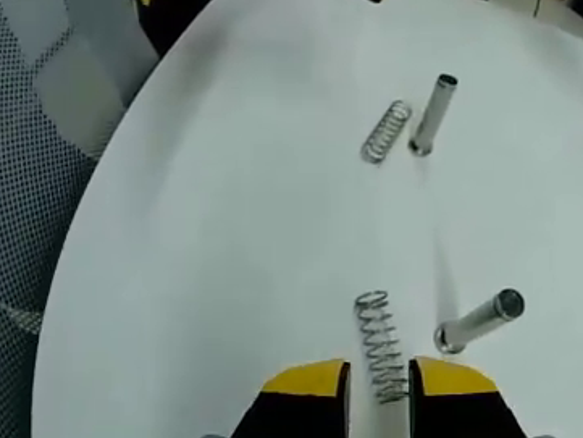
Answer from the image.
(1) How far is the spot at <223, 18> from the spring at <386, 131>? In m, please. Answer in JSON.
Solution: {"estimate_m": 0.227}
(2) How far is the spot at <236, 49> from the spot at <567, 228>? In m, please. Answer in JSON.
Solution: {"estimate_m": 0.299}
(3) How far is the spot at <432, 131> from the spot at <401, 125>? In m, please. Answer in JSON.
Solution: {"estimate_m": 0.026}
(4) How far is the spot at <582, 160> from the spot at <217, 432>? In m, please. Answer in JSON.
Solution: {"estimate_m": 0.325}
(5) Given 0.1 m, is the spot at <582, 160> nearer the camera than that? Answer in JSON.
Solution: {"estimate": false}
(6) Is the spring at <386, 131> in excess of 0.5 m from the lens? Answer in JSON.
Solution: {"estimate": false}
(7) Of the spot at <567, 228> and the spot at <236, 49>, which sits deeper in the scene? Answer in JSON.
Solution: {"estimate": "spot at <236, 49>"}
